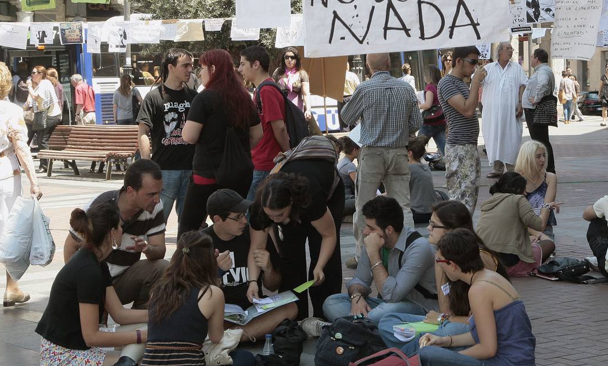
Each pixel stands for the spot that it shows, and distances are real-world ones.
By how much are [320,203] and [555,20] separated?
190 cm

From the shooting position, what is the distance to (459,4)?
510cm

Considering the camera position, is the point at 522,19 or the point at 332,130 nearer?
the point at 522,19

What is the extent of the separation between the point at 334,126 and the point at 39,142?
808 centimetres

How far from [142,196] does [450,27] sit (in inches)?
84.5

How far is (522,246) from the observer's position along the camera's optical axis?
774cm

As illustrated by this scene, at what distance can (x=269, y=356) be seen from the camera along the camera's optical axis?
518 cm

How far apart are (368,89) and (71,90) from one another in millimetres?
16185

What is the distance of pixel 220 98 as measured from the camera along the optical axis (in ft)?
22.5

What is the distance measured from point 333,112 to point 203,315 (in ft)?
67.2

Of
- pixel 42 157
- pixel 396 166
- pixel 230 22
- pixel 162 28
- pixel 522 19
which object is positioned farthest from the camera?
pixel 230 22

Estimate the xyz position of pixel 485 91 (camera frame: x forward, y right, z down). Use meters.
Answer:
(10.62, 2.04, -1.03)

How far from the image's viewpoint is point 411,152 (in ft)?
31.5

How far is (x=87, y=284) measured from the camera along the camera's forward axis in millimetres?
5085

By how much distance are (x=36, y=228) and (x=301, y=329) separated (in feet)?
6.70

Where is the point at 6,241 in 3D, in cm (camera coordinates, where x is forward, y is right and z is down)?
(668, -206, 40)

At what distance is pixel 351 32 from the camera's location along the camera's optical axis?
509 cm

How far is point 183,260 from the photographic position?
15.7ft

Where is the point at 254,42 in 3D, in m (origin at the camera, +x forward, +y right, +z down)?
(30.08, -1.57, -4.43)

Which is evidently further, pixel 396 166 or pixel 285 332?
pixel 396 166

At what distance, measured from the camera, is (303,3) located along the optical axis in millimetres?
5113

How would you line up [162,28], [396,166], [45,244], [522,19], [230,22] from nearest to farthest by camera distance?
[45,244], [396,166], [522,19], [162,28], [230,22]

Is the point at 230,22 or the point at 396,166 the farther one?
the point at 230,22
